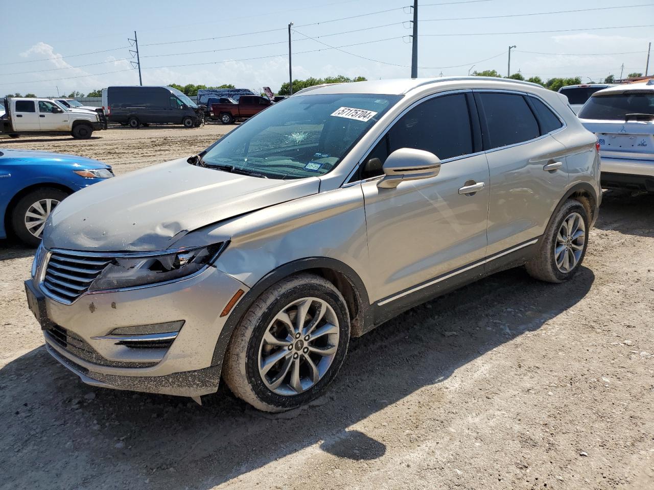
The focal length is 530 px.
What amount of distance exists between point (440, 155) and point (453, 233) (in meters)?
0.54

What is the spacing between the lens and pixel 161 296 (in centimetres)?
248

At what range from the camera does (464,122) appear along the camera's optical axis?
3857 mm

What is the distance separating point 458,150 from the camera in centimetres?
375

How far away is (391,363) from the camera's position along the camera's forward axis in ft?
11.7

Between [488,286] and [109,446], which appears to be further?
[488,286]

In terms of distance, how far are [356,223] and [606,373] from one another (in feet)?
6.27

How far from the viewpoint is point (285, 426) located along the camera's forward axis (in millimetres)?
2914

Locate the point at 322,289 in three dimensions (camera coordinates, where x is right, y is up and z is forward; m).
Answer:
(-0.02, -0.24, 2.95)

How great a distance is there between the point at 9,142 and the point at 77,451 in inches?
909

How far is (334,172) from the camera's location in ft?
10.2

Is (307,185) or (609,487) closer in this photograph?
(609,487)

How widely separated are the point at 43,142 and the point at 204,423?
73.4 ft

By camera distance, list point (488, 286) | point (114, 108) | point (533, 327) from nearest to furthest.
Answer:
1. point (533, 327)
2. point (488, 286)
3. point (114, 108)

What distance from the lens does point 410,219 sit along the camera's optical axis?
334 cm

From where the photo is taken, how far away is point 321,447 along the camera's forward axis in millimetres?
2746

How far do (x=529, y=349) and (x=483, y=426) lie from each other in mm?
1039

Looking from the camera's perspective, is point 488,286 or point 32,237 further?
point 32,237

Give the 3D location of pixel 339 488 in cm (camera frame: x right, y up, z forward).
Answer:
(6, -113, 246)

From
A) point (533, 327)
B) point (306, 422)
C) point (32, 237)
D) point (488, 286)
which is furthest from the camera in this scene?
point (32, 237)

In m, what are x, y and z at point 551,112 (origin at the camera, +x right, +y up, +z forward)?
(1.97, 1.17, 4.68)

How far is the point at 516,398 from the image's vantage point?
314cm

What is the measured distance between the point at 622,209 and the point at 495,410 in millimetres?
6072
